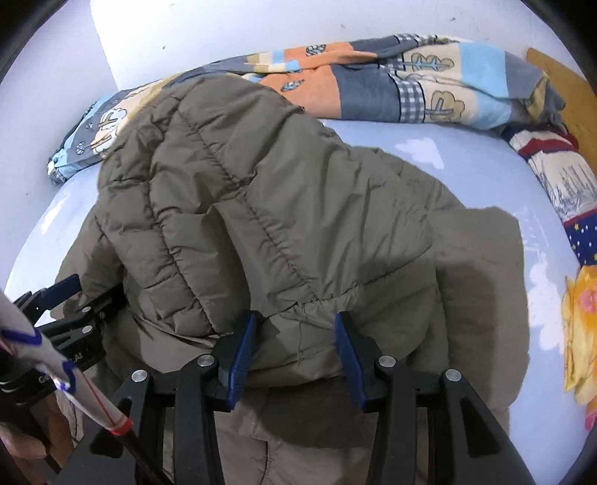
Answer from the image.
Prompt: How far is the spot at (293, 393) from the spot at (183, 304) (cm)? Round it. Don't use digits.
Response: Eight centimetres.

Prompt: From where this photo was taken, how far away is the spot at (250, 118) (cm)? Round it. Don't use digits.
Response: Eleven centimetres.

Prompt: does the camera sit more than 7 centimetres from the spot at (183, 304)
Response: Yes.

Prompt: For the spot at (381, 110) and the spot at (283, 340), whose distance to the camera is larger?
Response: The spot at (381, 110).

